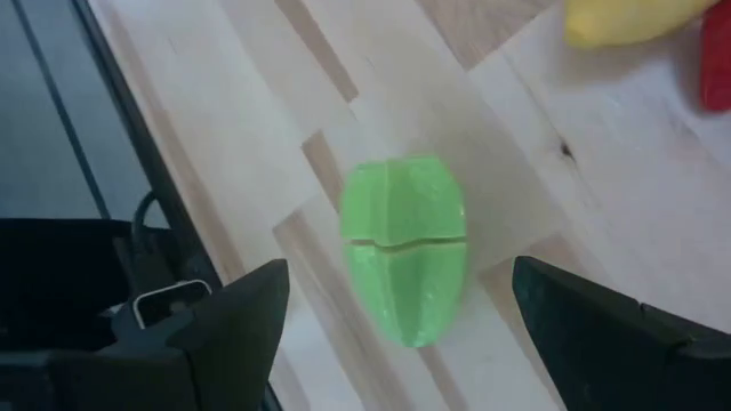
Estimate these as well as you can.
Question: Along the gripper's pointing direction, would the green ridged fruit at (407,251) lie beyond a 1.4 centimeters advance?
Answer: Yes

